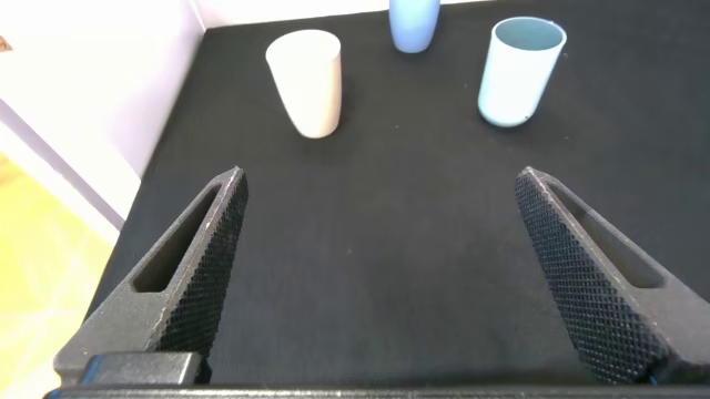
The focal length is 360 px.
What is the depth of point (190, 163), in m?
0.438
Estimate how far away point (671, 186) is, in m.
0.348
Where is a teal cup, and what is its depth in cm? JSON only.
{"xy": [518, 70], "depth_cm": 36.4}
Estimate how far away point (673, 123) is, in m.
0.404
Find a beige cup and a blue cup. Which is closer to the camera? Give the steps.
Beige cup: at (305, 82), depth ≈ 36.8 cm
Blue cup: at (413, 23), depth ≈ 49.7 cm
Depths: 36.8 < 49.7
Closer: beige cup
